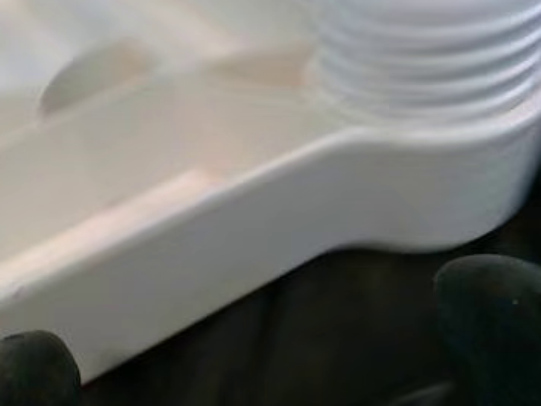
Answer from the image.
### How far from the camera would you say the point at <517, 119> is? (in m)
Maybe 0.154 m.

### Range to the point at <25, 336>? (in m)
The point at <25, 336> sits about 0.087 m away.

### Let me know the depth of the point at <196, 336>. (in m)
0.157 m from the camera.

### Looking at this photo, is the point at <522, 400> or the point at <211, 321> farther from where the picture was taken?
I'd go with the point at <211, 321>.

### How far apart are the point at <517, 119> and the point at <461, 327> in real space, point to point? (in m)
The distance is about 0.075 m.

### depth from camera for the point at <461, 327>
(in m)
That's 0.096 m.

